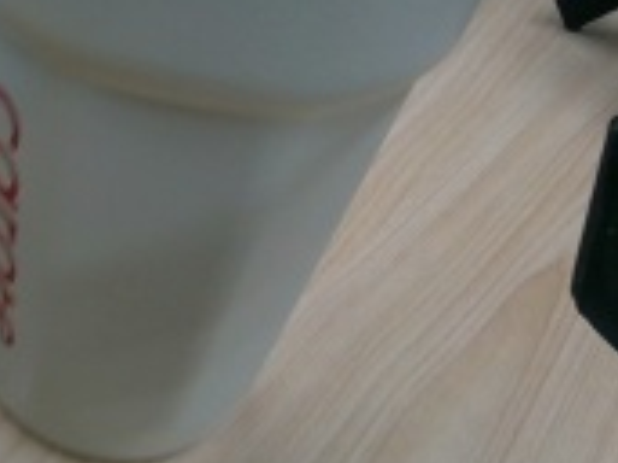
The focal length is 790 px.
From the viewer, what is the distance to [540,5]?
468mm

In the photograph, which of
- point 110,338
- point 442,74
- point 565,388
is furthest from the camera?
point 442,74

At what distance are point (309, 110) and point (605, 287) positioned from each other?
44 millimetres

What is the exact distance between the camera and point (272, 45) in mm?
103

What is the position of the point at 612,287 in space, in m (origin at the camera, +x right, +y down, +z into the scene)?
(0.030, 0.005, 0.090)

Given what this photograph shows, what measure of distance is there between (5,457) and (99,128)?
0.096 meters

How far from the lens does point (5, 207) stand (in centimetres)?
13.4

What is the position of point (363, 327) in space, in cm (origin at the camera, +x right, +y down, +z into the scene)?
(1.4, 2.7, 23.9)

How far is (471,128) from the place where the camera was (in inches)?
13.58

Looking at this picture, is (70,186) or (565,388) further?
(565,388)

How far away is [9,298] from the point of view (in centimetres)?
15.0

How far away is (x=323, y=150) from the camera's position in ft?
0.417

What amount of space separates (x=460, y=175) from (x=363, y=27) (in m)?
0.216

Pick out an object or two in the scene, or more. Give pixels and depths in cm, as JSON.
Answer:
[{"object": "cup", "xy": [182, 124], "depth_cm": 11.3}]

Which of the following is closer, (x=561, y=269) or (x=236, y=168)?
(x=236, y=168)

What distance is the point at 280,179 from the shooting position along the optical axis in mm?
127

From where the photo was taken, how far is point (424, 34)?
0.113 m

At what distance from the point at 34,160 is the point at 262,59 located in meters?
0.044
